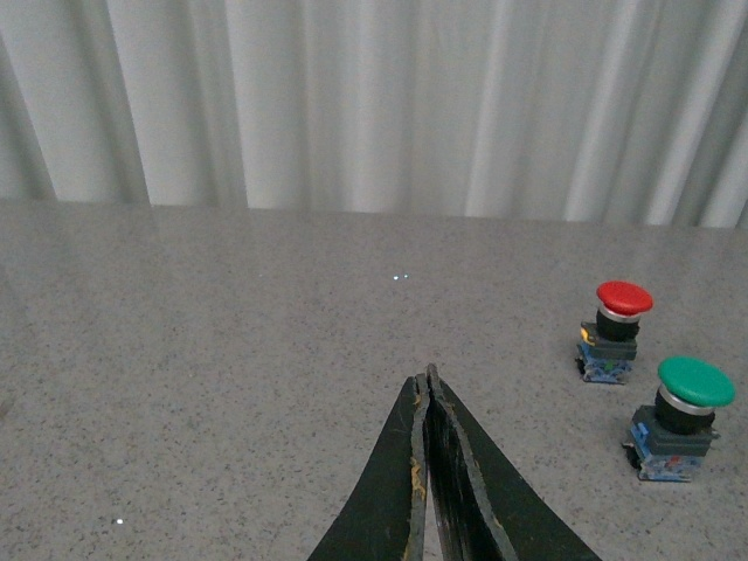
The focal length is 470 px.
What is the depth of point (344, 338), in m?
0.416
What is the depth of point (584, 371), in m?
0.375
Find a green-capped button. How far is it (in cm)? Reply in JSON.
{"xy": [692, 380], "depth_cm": 26.0}
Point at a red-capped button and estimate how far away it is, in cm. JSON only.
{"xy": [622, 297], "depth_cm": 33.5}
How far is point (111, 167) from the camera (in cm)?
70.4
